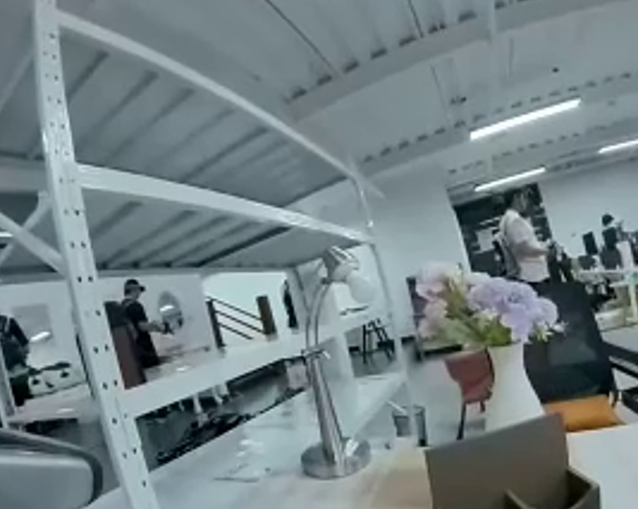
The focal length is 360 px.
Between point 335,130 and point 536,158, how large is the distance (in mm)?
3594

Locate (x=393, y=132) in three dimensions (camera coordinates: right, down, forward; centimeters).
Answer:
(87.8, -143.3, 440.5)

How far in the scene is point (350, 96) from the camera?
3121 millimetres

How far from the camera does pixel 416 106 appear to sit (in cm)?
390.8

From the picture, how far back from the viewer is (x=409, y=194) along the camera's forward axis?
583.8 centimetres

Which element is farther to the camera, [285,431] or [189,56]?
[189,56]

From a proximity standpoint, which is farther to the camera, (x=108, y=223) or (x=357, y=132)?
(x=357, y=132)

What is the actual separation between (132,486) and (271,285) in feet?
16.185

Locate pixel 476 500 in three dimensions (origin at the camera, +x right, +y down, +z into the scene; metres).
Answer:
(0.173, 0.235, 0.307)

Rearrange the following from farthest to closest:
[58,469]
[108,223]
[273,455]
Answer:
[273,455], [108,223], [58,469]

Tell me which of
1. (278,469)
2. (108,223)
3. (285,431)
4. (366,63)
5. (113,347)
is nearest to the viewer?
(113,347)

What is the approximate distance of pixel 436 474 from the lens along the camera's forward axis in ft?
1.036

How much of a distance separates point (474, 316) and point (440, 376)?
4.092 meters

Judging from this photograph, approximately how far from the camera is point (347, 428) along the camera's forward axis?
51.05 inches

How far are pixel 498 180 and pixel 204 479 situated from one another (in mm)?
6115

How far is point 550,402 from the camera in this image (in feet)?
4.025

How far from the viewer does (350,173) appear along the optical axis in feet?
7.523

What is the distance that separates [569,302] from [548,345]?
0.213 meters

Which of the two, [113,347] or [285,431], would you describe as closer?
[113,347]

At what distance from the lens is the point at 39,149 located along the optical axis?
1023 millimetres

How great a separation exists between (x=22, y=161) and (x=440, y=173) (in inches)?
220.28

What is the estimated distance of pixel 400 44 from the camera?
2.857 metres

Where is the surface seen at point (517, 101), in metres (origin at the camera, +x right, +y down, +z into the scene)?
(2.300, -1.826, 4.150)
